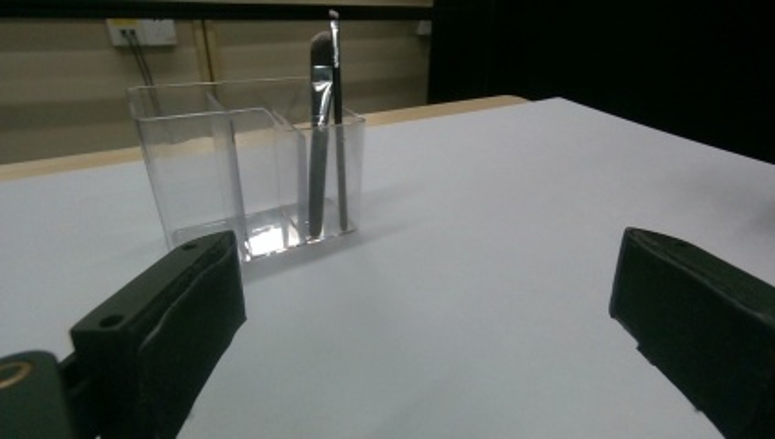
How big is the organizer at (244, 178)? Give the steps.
Real span ≈ 12.3 cm
Edge pixels: (151, 175), (361, 164)
Span in pixels = √((361 − 151)² + (175 − 164)²) = 210 px
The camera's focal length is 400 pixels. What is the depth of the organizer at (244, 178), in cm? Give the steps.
Depth = focal length × real span / span in pixels = 400 × 12.3 / 210 = 23.4 cm
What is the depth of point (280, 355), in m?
0.20
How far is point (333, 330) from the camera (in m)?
0.22
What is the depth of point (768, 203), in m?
0.39
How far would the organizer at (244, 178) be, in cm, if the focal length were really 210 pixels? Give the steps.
Depth = focal length × real span / span in pixels = 210 × 12.3 / 210 = 12.3 cm
